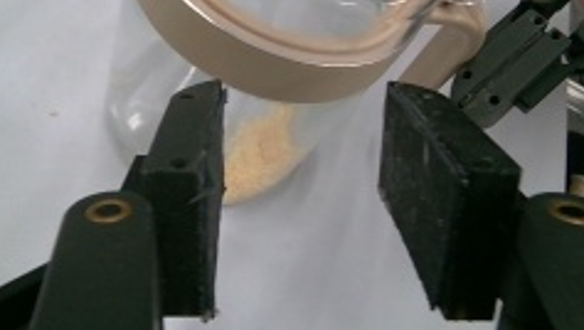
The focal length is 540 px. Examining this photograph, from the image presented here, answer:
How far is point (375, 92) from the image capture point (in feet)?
0.812

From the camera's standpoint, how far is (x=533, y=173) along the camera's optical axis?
26.5 cm

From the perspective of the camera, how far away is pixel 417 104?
0.096m

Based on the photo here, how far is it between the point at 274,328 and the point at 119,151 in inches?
3.22

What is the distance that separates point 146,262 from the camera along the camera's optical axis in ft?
0.211

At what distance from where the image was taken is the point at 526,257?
71 millimetres

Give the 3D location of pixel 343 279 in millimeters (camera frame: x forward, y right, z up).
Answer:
(201, 18, -41)

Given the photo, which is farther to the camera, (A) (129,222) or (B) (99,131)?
(B) (99,131)

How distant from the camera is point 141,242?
0.222 ft

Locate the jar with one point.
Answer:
(272,8)

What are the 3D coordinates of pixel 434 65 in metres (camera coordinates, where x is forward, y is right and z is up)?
(0.179, 0.047, 0.033)

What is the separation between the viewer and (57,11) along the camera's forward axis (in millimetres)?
202

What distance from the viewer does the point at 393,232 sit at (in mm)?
218

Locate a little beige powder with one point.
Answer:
[264,156]

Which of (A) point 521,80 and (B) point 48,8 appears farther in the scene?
(B) point 48,8

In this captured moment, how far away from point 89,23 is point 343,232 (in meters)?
0.130

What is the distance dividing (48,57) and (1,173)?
1.94 inches

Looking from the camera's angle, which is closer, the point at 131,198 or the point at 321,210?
the point at 131,198

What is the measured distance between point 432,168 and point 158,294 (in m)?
0.046
